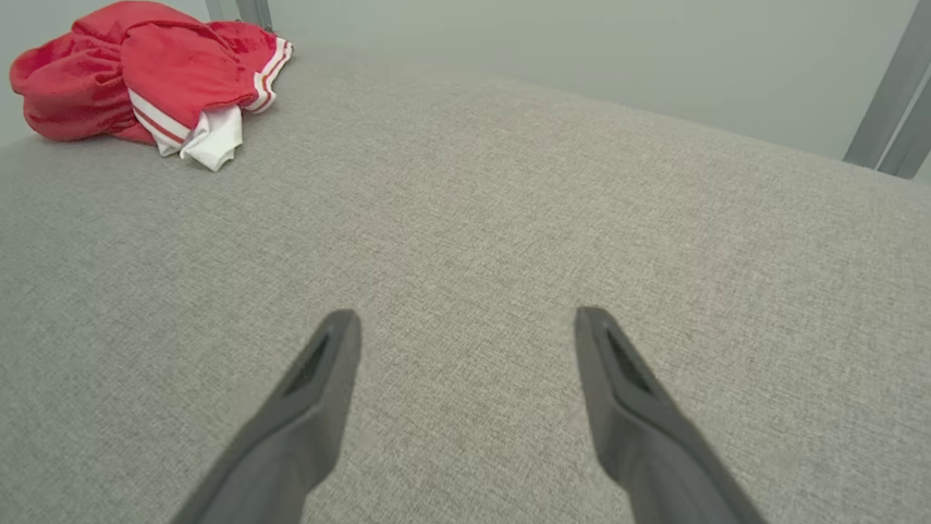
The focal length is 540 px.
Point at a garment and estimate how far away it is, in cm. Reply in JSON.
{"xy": [154, 76], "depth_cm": 35.9}
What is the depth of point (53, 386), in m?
0.235
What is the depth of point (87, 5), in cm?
71.6
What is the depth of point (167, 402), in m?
0.222
